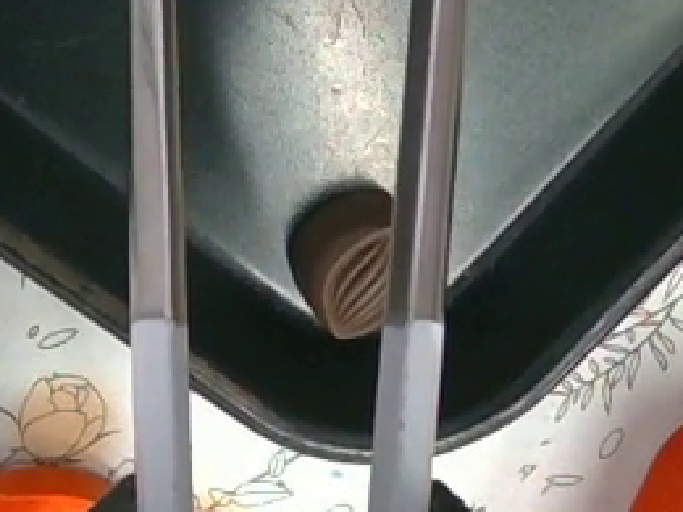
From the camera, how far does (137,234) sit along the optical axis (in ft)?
0.403

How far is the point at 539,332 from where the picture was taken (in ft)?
0.666

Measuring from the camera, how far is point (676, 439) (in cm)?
23.8

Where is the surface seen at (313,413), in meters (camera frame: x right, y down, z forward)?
(-0.005, 0.028, 0.198)

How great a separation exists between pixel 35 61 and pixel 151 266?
0.079 metres

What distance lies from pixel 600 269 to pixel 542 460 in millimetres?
54

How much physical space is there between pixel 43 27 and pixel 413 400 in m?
0.100

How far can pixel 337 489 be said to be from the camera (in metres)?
0.230

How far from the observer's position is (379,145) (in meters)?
0.203

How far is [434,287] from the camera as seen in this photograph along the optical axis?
4.84 inches

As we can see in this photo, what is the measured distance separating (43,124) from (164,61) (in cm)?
6.8

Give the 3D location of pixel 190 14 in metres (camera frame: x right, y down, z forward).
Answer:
(-0.025, -0.039, 0.189)

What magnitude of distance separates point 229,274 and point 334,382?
0.027 m

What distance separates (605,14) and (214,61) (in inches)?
2.70

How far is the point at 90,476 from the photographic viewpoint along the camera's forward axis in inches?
8.51

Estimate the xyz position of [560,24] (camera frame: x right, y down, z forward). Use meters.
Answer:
(0.038, -0.040, 0.201)

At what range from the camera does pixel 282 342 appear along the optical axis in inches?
8.07

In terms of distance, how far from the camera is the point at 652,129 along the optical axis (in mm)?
205
